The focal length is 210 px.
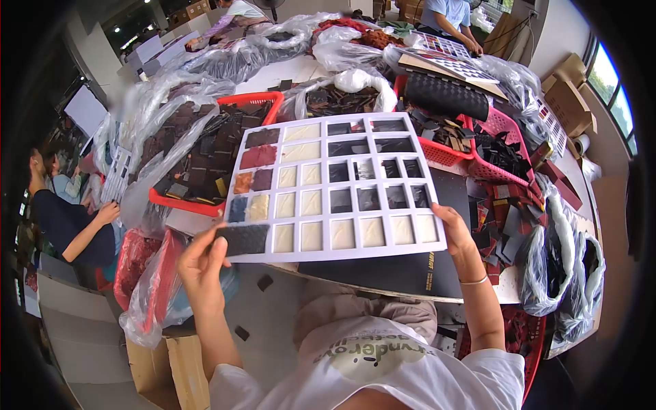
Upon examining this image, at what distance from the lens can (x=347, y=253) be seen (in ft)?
1.078

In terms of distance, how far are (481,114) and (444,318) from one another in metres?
1.108

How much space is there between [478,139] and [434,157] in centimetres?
17.4

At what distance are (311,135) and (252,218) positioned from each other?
23.2 centimetres

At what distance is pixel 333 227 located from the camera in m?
0.353

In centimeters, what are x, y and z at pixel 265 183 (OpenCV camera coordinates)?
(-11.8, -4.7, 41.2)

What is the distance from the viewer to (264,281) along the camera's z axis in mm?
1177

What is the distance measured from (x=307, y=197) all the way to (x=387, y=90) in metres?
0.435

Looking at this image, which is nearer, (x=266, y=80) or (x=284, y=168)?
(x=284, y=168)

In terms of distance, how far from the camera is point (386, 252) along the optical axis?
1.068ft

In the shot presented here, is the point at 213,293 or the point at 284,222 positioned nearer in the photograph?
the point at 213,293

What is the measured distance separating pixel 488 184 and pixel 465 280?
397 mm

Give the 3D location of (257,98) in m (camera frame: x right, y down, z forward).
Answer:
(-0.225, -0.367, 0.615)

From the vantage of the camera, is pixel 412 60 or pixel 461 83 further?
pixel 412 60

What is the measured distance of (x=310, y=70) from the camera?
2.921 ft

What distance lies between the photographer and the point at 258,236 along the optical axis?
287 millimetres

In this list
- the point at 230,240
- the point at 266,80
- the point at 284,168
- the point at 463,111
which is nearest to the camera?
the point at 230,240

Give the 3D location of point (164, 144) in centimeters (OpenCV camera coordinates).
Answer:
(-52.7, -20.6, 52.5)

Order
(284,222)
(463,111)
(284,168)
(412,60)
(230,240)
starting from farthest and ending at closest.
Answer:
(412,60), (463,111), (284,168), (284,222), (230,240)

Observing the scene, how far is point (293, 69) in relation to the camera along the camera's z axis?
0.915 m

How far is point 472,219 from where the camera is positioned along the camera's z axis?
468 mm

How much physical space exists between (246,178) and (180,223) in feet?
1.155

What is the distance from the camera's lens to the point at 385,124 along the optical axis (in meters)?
0.467
